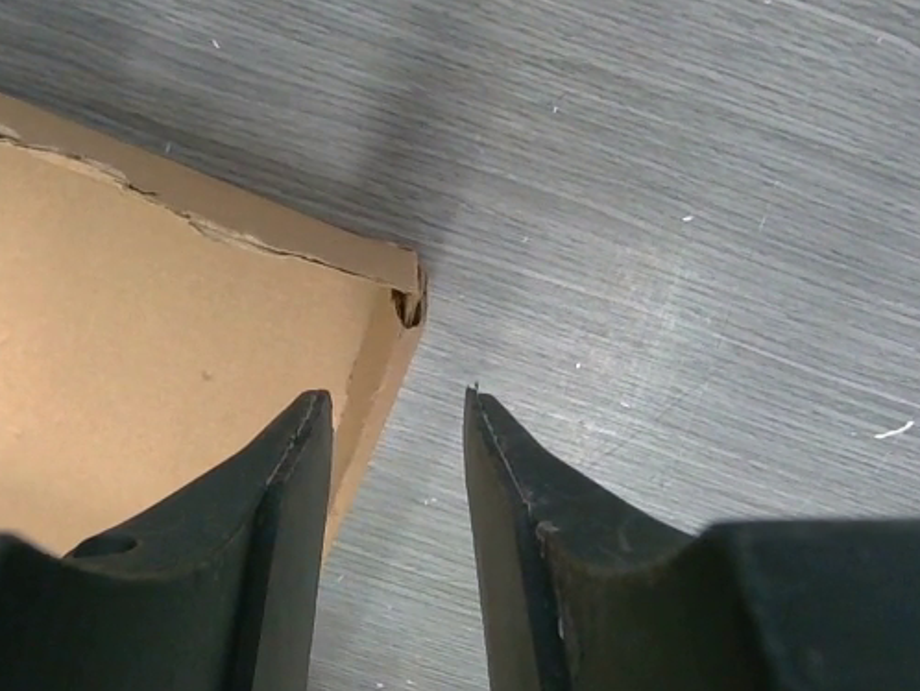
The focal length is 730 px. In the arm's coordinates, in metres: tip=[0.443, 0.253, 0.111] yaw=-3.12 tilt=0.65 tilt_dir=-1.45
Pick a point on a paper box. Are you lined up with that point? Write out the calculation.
Paper box: at (65, 316)
Spot straight below the gripper: (415, 311)
Gap right in the image ≈ -0.120 m
Gap up in the image ≈ -0.005 m
Image right, in the arm's axes = (cos(yaw), sin(yaw)) = (cos(-3.12), sin(-3.12)) = (-1.000, -0.022)
Image up, in the arm's axes = (-sin(yaw), cos(yaw)) = (0.022, -1.000)
Move = gap right × image right + gap up × image up = -0.120 × (-1.000, -0.022) + (-0.005) × (0.022, -1.000) = (0.120, 0.008) m
New position = tip + move = (0.443, 0.253) + (0.120, 0.008) = (0.563, 0.261) m
Length of the move = √(0.120² + 0.008²) = 0.120 m
Lined up (within 0.02 m)? 0.120 ≥ 0.02, so no
